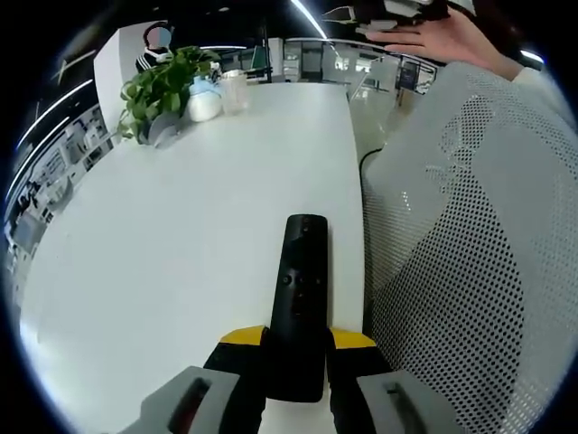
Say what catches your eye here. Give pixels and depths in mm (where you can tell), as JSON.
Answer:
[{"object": "grey mesh office chair", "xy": [470, 245]}, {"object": "black remote control", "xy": [300, 289], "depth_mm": 122}]

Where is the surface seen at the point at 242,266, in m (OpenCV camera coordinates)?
(-0.051, 0.032, 0.167)

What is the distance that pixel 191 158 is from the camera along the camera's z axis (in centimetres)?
30.8

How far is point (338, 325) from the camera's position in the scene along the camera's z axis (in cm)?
13.2

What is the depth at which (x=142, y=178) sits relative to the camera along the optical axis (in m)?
0.281

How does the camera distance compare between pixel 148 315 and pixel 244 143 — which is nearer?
pixel 148 315

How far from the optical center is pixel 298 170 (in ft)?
0.860

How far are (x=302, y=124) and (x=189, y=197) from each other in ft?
1.003

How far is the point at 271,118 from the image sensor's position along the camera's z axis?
1.407 feet

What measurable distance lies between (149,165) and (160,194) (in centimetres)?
17.1

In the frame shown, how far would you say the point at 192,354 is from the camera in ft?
0.368

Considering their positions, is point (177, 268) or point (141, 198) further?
point (141, 198)

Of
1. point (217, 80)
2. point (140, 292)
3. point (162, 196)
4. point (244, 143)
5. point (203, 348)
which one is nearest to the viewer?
point (203, 348)

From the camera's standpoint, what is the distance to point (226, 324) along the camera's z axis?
0.132 metres

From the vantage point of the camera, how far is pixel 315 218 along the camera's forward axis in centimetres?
15.4

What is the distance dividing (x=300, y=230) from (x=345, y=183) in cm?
12.7

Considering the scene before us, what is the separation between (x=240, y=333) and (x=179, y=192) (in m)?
0.237

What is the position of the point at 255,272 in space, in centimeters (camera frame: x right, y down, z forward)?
(-3.8, 3.6, 16.3)
